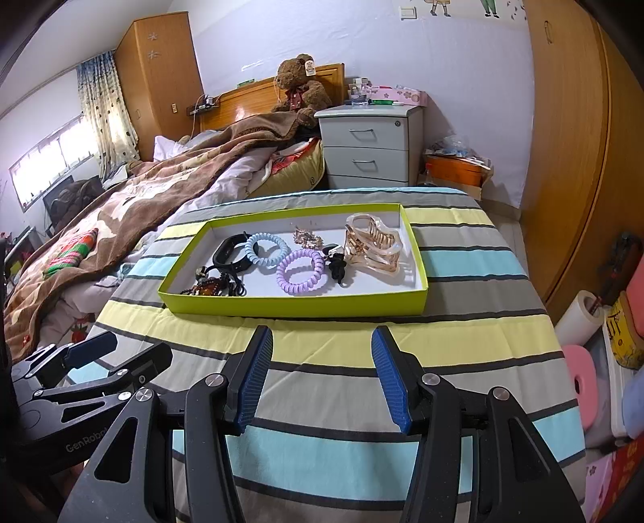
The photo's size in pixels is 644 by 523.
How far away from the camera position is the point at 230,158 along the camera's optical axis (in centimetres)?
79.4

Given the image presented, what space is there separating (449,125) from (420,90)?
24.2cm

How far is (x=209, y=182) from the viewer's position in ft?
2.443

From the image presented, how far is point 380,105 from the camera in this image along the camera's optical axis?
0.941 m

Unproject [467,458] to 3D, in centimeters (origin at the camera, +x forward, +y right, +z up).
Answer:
(10.9, 10.1, -12.9)

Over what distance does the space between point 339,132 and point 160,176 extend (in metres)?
1.066

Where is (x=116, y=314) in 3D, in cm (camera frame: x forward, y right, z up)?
(26.4, -29.5, -6.5)

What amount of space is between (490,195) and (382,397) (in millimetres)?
1437

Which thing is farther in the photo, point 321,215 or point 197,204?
point 197,204

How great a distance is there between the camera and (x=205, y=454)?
0.044 meters

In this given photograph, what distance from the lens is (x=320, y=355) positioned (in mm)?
196

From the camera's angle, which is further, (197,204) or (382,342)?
(197,204)

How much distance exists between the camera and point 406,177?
933 millimetres

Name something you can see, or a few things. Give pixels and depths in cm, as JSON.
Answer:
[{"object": "striped cloth", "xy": [362, 346], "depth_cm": 19.6}]

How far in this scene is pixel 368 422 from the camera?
148 mm

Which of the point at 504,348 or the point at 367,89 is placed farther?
the point at 367,89

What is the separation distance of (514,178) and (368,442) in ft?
4.825

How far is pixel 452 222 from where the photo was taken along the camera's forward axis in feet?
1.011
